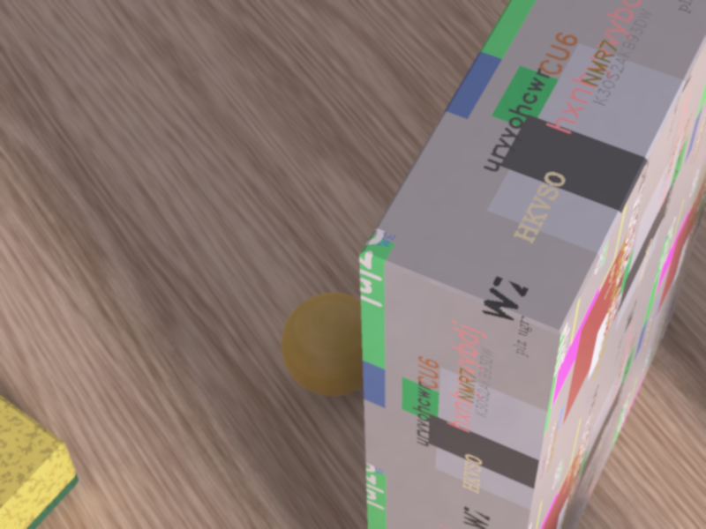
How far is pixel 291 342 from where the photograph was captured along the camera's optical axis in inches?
25.42

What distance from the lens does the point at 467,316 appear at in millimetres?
385

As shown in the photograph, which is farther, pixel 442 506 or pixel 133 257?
pixel 133 257

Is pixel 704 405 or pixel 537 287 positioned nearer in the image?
pixel 537 287

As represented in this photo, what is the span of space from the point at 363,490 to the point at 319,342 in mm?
63

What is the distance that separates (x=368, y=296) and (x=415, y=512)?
0.384ft

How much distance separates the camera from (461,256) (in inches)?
15.11

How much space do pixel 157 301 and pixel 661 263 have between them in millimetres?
245

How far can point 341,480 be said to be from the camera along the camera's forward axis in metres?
0.649

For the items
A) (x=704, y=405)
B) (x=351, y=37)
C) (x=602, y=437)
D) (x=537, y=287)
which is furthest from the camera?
(x=351, y=37)

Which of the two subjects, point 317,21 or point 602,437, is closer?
point 602,437

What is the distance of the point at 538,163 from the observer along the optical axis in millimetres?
398

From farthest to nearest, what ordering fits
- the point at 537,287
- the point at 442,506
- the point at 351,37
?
the point at 351,37 > the point at 442,506 > the point at 537,287

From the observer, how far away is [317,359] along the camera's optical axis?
63.9cm

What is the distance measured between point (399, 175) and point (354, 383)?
12.5 centimetres

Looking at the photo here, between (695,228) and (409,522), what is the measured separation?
19.6 centimetres

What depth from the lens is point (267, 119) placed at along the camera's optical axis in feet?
2.466

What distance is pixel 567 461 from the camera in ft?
1.636

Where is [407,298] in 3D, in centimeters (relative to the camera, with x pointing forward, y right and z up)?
(39.2, 1.3, -0.8)

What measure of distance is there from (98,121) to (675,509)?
320mm

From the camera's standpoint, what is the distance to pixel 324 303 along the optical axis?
2.122 feet

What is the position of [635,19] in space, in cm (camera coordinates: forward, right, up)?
(42.4, 7.5, 6.5)

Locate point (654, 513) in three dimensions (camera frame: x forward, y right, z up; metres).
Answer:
(0.638, 0.120, -0.100)
